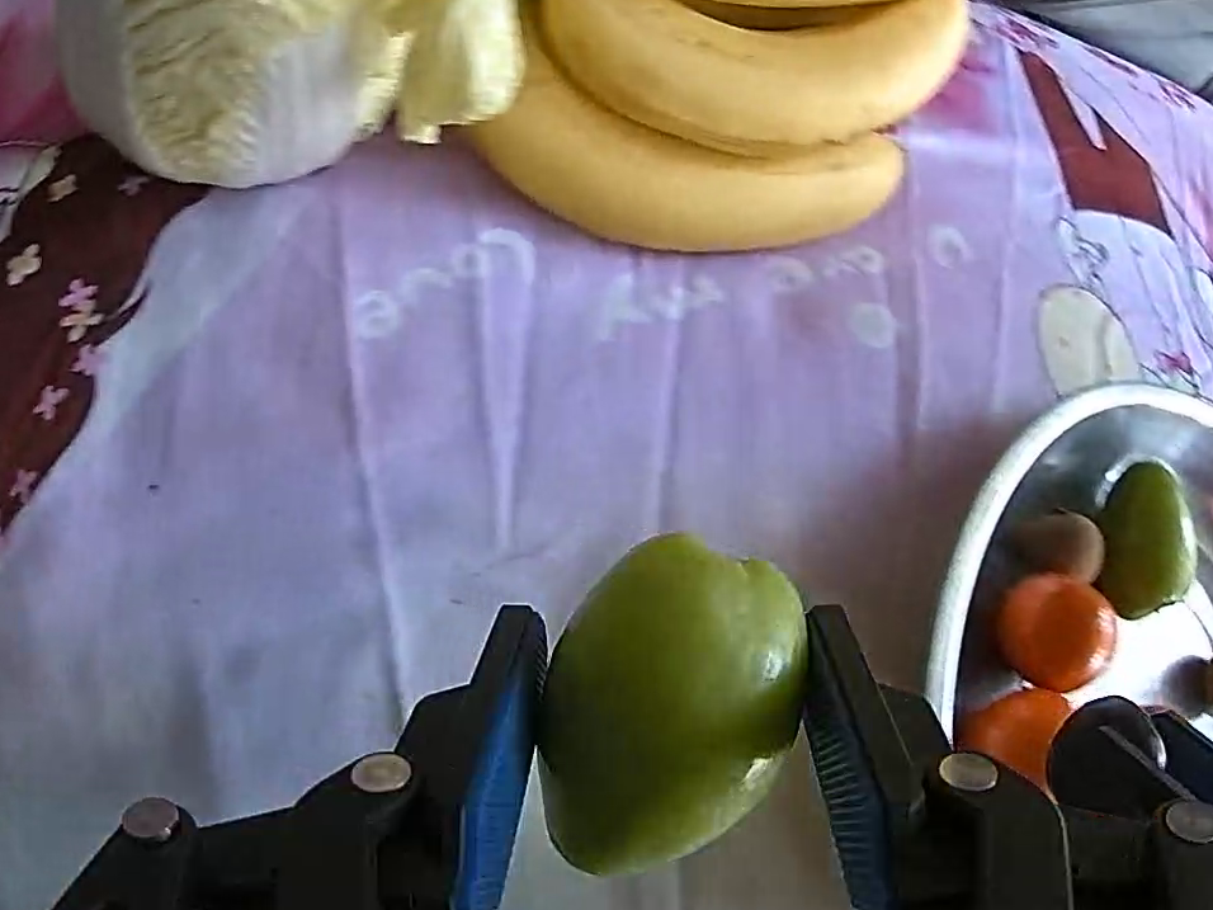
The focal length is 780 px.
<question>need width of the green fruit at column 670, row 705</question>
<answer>Around 3.6 centimetres</answer>
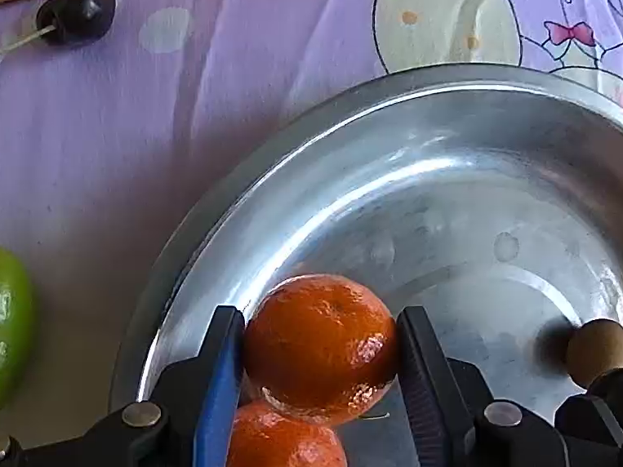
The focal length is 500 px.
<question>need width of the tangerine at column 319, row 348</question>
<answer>Around 3.5 centimetres</answer>
